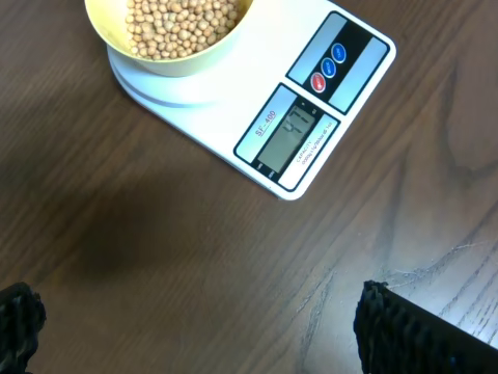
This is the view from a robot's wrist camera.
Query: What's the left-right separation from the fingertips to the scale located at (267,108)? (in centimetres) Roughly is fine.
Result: 5 centimetres right
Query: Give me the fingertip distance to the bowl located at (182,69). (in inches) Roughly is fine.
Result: about 7 inches
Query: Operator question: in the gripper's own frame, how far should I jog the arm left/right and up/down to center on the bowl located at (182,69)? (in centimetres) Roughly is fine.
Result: 1 centimetre left and 4 centimetres up
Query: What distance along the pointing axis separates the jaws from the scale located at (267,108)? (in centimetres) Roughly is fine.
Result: about 19 centimetres
